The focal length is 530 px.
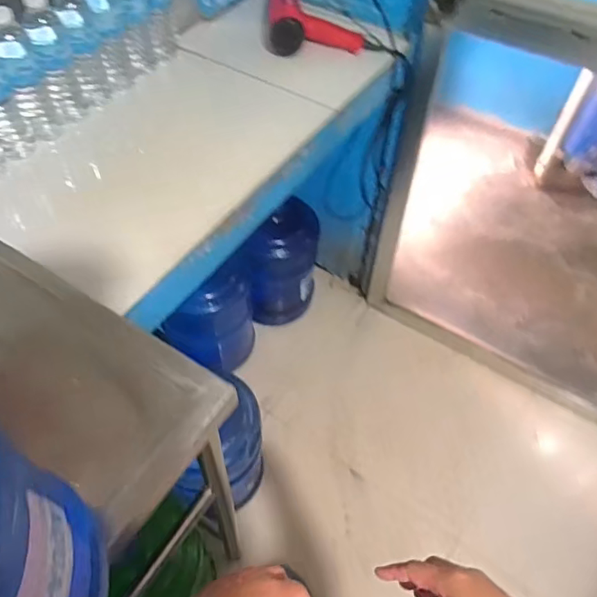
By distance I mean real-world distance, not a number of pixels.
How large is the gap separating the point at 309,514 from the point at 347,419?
289 mm

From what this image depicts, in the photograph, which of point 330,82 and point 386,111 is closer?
point 330,82

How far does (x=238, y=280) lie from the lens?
143.6 cm

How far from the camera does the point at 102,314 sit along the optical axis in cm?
67.2

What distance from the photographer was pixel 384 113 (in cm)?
130.1

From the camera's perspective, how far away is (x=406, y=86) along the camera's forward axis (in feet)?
3.974

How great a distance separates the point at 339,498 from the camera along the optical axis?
1414mm

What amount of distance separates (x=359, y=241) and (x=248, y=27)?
2.415ft

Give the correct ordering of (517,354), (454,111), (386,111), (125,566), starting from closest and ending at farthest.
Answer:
(125,566) → (386,111) → (517,354) → (454,111)

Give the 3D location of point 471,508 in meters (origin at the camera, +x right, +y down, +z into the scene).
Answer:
(0.462, 0.562, 1.426)

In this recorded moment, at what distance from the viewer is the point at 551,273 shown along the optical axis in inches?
78.45

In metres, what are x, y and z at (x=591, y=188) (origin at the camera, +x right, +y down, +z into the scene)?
(1.152, -0.433, 2.167)

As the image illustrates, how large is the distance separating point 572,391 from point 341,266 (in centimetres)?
78.9

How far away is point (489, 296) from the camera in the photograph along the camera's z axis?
1.777 metres

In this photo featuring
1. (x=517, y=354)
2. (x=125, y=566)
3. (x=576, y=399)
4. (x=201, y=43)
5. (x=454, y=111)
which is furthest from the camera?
(x=454, y=111)

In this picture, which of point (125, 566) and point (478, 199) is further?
point (478, 199)

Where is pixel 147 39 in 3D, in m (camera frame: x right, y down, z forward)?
(-0.290, -0.495, 1.028)

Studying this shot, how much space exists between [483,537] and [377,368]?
0.536 metres

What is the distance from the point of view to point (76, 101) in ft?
3.187

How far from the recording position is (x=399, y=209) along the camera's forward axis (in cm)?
144.2

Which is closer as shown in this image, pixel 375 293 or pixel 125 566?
pixel 125 566

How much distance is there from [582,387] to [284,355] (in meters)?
0.924

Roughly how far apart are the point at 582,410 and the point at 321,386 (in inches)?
29.88
